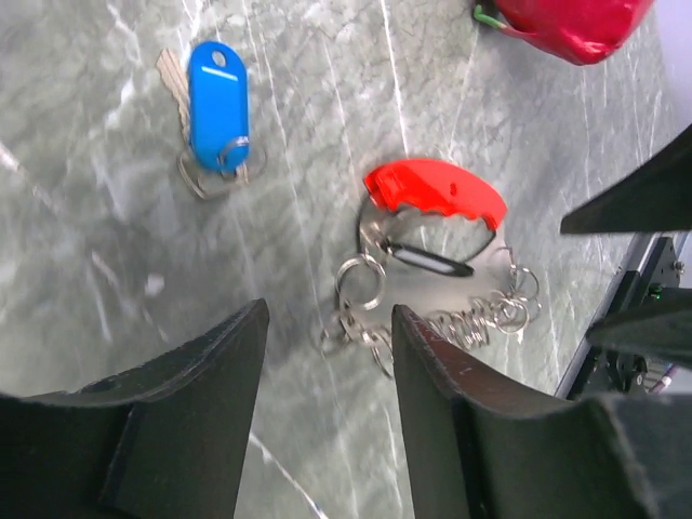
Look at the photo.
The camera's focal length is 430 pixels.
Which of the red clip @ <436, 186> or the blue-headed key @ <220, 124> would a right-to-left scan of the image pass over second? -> the blue-headed key
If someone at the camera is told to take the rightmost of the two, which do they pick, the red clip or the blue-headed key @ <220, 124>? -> the red clip
